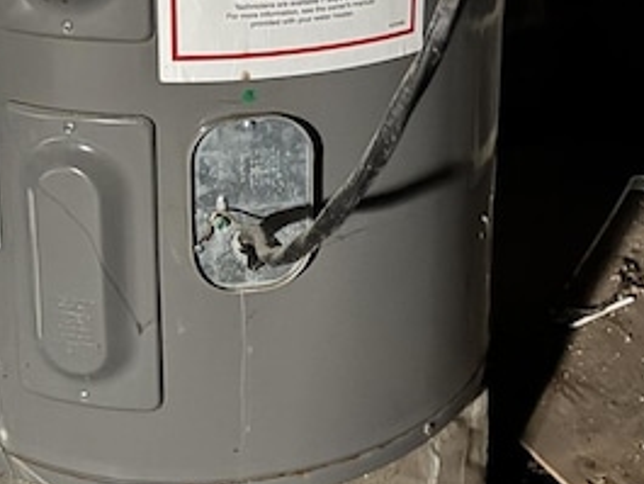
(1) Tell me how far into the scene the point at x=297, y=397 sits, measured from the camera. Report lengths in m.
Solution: Approx. 1.406 meters.
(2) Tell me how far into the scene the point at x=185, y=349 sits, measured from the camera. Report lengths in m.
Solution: Approx. 1.372 meters.
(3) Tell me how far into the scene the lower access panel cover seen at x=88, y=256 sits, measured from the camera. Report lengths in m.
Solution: Approx. 1.355 meters.
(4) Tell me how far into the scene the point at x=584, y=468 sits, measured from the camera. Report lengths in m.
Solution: Approx. 1.688 meters.
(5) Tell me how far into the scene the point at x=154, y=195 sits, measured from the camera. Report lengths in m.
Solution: Approx. 1.336 meters.
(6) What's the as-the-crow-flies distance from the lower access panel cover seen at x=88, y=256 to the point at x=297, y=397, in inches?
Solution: Approx. 7.7 inches.
